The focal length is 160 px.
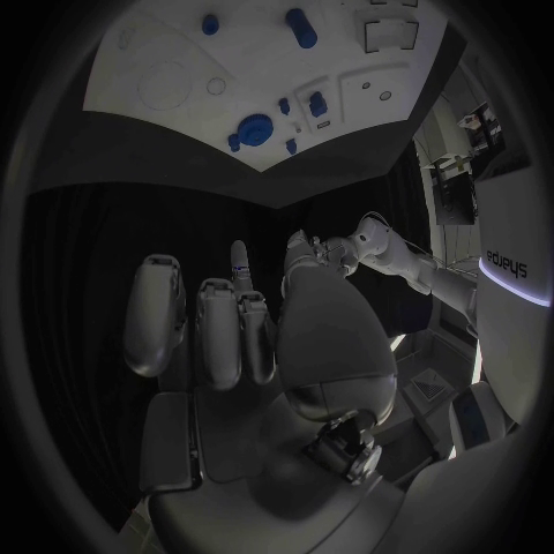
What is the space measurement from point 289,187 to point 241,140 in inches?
14.19

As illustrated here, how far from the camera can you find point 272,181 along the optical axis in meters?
0.47

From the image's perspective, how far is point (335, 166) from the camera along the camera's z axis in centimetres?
44.4

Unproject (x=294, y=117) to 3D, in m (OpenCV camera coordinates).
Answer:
(0.037, -0.222, 0.212)

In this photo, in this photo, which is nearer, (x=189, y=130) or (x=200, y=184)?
(x=189, y=130)

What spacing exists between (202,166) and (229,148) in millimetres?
73

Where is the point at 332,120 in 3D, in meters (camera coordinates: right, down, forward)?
(0.112, -0.236, 0.222)

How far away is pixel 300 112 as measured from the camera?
203mm

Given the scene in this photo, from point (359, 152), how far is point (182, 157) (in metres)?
0.46

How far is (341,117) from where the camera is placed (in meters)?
0.22

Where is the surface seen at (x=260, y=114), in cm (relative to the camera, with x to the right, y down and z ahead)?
(-2.1, -20.5, 19.3)

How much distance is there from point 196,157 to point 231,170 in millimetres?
106

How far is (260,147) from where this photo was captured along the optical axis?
0.28 m

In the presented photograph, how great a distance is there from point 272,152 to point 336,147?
16.9cm

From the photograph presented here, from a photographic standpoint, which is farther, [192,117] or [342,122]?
[342,122]

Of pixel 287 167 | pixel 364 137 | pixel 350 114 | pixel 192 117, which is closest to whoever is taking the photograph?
pixel 192 117

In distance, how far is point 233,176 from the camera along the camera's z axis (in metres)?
0.37

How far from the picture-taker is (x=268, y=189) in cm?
52.9

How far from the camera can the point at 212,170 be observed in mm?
310

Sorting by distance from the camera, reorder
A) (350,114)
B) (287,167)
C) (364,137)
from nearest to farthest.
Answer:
(350,114), (364,137), (287,167)

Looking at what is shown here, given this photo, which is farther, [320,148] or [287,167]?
[287,167]

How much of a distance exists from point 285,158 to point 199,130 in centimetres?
22.8

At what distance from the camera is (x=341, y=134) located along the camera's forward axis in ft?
0.89
